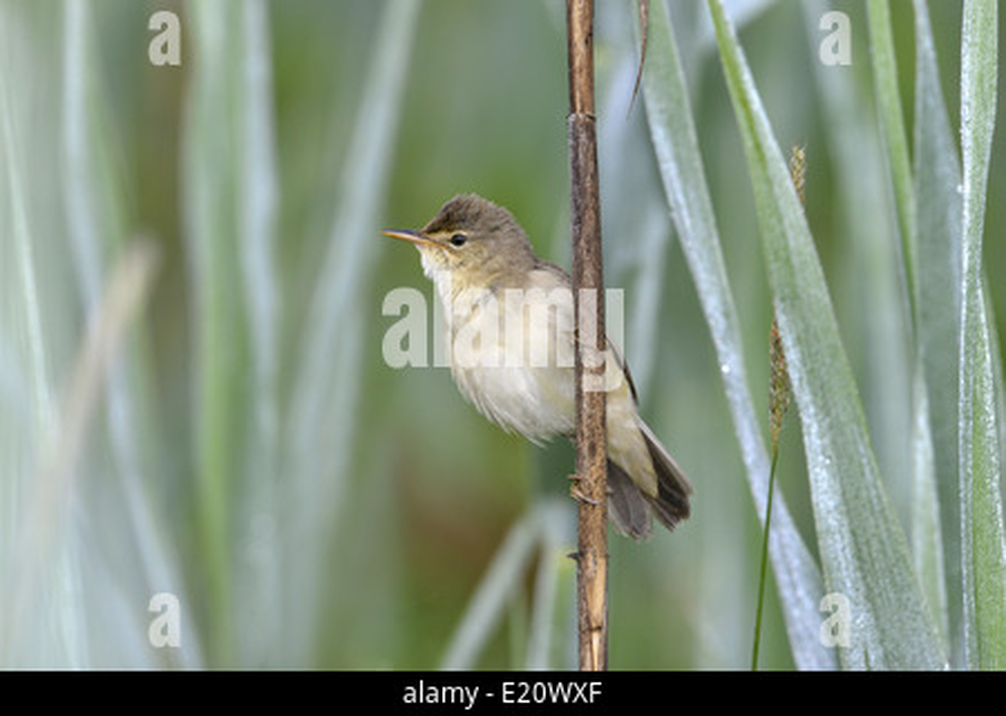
Query: Depth of the small brown bird at (537, 352) from the viewer?
(a) 6.1 inches
(b) 46.5 inches
(c) 23.7 inches
(d) 12.0 inches
Result: c
Query: Which is the closer of the two, point (338, 573) or point (253, 504)?
(a) point (253, 504)
(b) point (338, 573)
Result: a
Query: Point (95, 137) — depth?
(a) 52.0 inches
(b) 23.8 inches
(c) 10.9 inches
Result: b
Query: Give an estimate of the distance between the small brown bird at (537, 352) and point (338, 573).
(a) 8.3 inches
(b) 5.4 inches
Result: b
